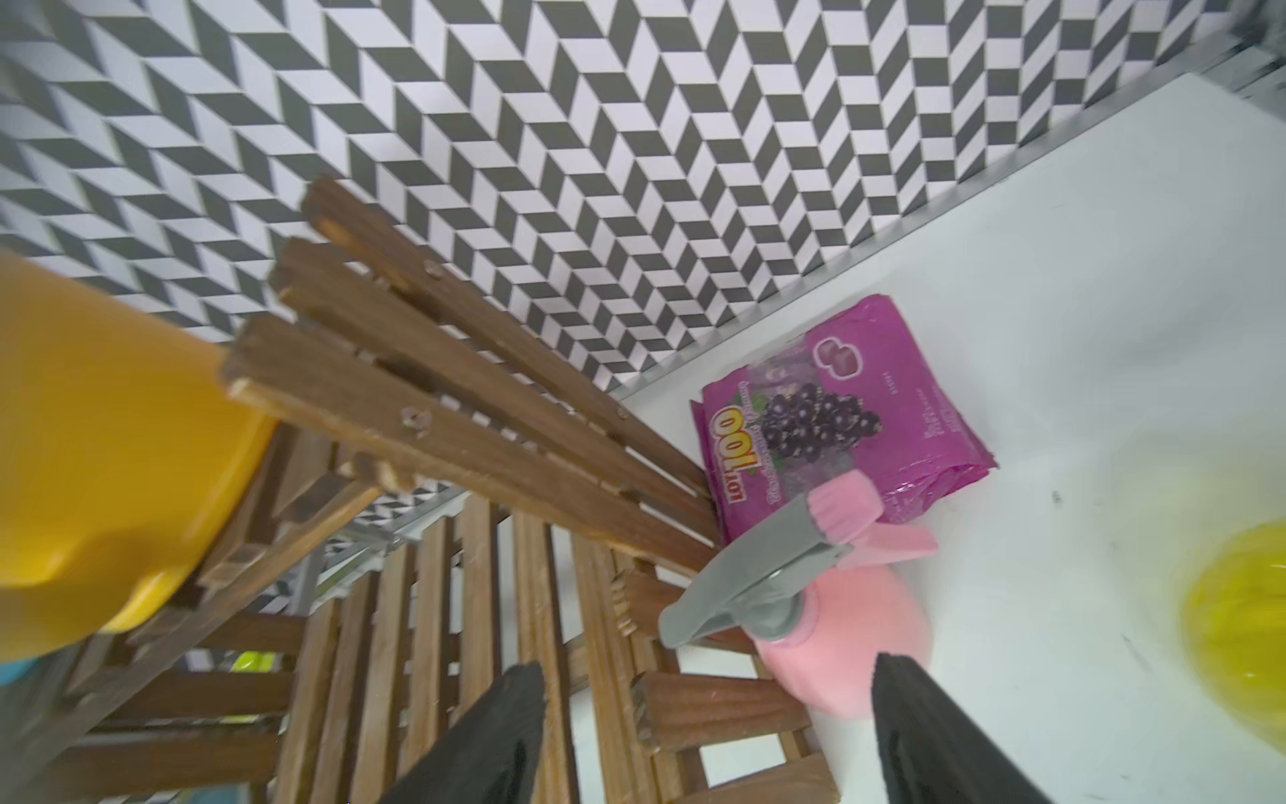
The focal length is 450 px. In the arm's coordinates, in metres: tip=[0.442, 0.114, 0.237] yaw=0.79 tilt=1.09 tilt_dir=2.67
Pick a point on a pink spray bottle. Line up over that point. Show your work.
Pink spray bottle: at (856, 647)
Spot straight below the gripper: (844, 697)
Error right in the picture: about 0.009 m
Error up in the picture: about 0.016 m
Picture right, in the arm's axes = (cos(yaw), sin(yaw)) = (cos(0.79), sin(0.79)) = (0.704, 0.710)
Picture up, in the arm's axes = (-sin(yaw), cos(yaw)) = (-0.710, 0.704)
Move = error right * picture right + error up * picture up = 0.009 * (0.704, 0.710) + 0.016 * (-0.710, 0.704) = (-0.005, 0.018) m
New position = tip + move = (0.442, 0.114) + (-0.005, 0.018) = (0.437, 0.132) m
Distance to move = sqrt((-0.005)^2 + 0.018^2) = 0.019 m
Lined up already (within 0.02 m)? 0.019 < 0.02, so yes
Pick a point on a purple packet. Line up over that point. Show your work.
Purple packet: at (835, 417)
Spot straight below the gripper: (844, 697)
Error right in the picture: about 0.013 m, ignoring height (the point only appears left of the landing spot because of the viewpoint)
Error up in the picture: about 0.148 m
Picture right, in the arm's axes = (cos(yaw), sin(yaw)) = (cos(0.79), sin(0.79)) = (0.704, 0.710)
Picture up, in the arm's axes = (-sin(yaw), cos(yaw)) = (-0.710, 0.704)
Move = error right * picture right + error up * picture up = 0.013 * (0.704, 0.710) + 0.148 * (-0.710, 0.704) = (-0.096, 0.113) m
New position = tip + move = (0.442, 0.114) + (-0.096, 0.113) = (0.346, 0.227) m
Distance to move = sqrt((-0.096)^2 + 0.113^2) = 0.148 m
Lined up already (within 0.02 m)? 0.148 >= 0.02, so no
